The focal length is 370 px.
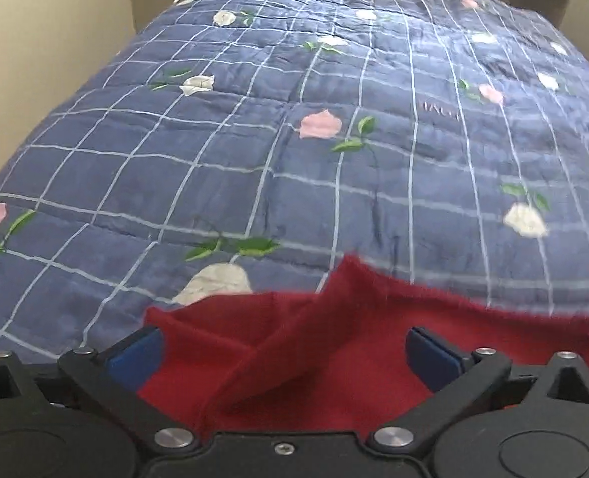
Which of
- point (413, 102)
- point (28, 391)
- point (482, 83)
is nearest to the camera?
point (28, 391)

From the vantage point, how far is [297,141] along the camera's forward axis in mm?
350

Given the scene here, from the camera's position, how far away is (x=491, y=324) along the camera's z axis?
9.08 inches

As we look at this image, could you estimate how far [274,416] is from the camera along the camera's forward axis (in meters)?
0.178

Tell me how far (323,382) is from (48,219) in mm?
258

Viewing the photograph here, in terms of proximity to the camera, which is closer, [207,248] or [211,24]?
[207,248]

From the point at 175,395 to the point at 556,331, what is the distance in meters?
0.262

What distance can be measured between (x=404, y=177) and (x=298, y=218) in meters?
0.115

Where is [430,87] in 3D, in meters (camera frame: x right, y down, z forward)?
(0.185, -0.204, 0.454)

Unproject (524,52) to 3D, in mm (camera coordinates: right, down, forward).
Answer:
(470, -378, 587)

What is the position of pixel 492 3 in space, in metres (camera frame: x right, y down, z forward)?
(0.510, -0.601, 0.719)

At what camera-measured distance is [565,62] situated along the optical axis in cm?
59.6

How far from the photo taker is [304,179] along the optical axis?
1.043ft

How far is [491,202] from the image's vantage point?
0.324 m

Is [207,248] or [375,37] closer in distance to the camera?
[207,248]

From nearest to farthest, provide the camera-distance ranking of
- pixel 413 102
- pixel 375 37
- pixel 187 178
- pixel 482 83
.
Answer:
pixel 187 178, pixel 413 102, pixel 482 83, pixel 375 37

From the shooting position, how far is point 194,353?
0.197m

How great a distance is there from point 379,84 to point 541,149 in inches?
8.76

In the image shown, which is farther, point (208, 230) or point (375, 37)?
point (375, 37)

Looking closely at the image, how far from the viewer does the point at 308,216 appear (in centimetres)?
29.3

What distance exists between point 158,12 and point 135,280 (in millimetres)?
1666

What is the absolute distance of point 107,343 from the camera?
8.48 inches

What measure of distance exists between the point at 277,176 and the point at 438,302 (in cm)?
16.8
